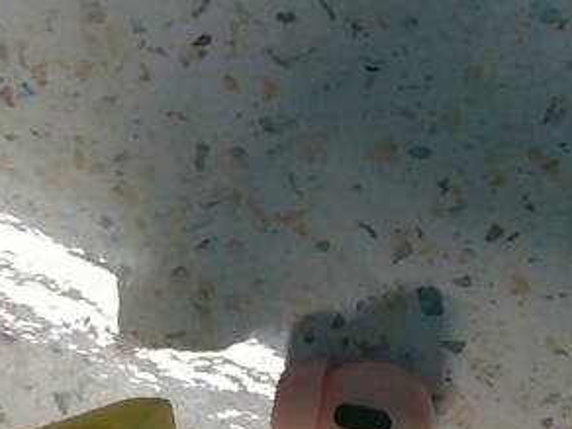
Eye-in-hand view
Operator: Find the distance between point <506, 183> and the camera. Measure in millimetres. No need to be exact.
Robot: 95 millimetres.
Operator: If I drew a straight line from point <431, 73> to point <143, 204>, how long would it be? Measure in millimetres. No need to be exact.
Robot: 41 millimetres.
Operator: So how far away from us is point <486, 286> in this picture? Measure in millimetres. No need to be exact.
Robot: 101 millimetres.
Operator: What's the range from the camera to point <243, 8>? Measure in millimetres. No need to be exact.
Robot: 90 millimetres.
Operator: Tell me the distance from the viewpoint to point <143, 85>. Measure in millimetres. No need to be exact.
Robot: 95 millimetres.
